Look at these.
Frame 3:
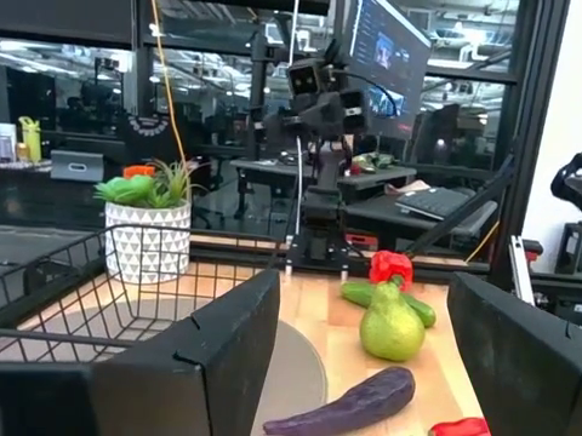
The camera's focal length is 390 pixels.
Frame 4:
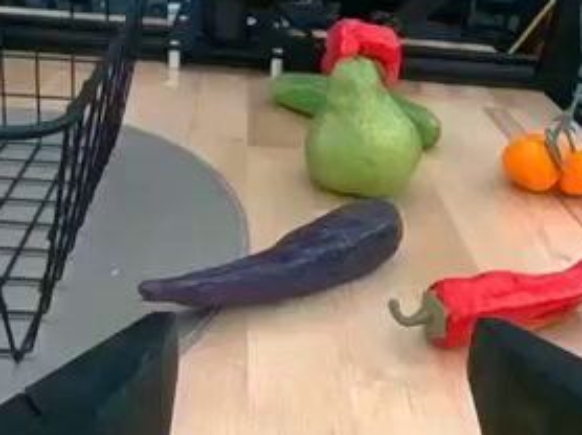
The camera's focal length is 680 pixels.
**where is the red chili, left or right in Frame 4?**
Right.

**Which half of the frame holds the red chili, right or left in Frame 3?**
Right.

